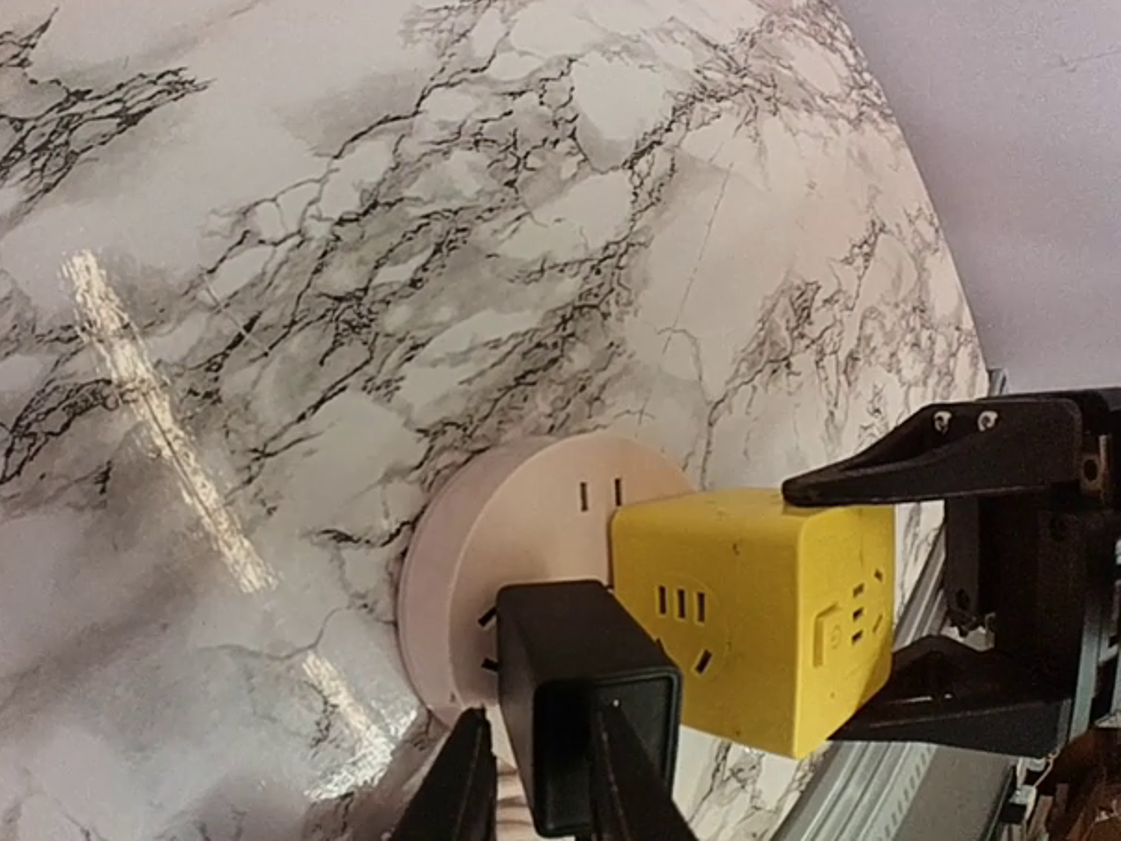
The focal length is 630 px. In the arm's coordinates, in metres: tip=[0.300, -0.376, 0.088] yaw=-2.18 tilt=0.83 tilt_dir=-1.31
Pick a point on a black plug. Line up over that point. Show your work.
Black plug: pixel (577, 659)
Going straight down, the gripper lands at: (543, 734)
Gap right in the image ≈ 0.008 m
Gap up in the image ≈ 0.012 m
Image right, in the arm's axes = (cos(yaw), sin(yaw)) = (cos(-2.18), sin(-2.18)) = (-0.572, -0.820)
Image up, in the arm's axes = (-sin(yaw), cos(yaw)) = (0.820, -0.572)
Move = gap right · image right + gap up · image up = 0.008 · (-0.572, -0.820) + 0.012 · (0.820, -0.572) = (0.005, -0.013) m
New position = tip + move = (0.300, -0.376) + (0.005, -0.013) = (0.305, -0.389) m
Length of the move = √(0.005² + (-0.013)²) = 0.014 m
Lined up already (within 0.02 m)? 0.014 < 0.02, so yes
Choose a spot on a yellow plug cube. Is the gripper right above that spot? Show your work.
Yellow plug cube: pixel (763, 594)
Going straight down, the gripper lands at: (543, 734)
Gap right in the image ≈ 0.059 m
Gap up in the image ≈ 0.017 m
Image right, in the arm's axes = (cos(yaw), sin(yaw)) = (cos(-2.18), sin(-2.18)) = (-0.572, -0.820)
Image up, in the arm's axes = (-sin(yaw), cos(yaw)) = (0.820, -0.572)
Move = gap right · image right + gap up · image up = 0.059 · (-0.572, -0.820) + 0.017 · (0.820, -0.572) = (-0.020, -0.058) m
New position = tip + move = (0.300, -0.376) + (-0.020, -0.058) = (0.280, -0.434) m
Length of the move = √((-0.020)² + (-0.058)²) = 0.061 m
Lined up (within 0.02 m)? 0.061 ≥ 0.02, so no
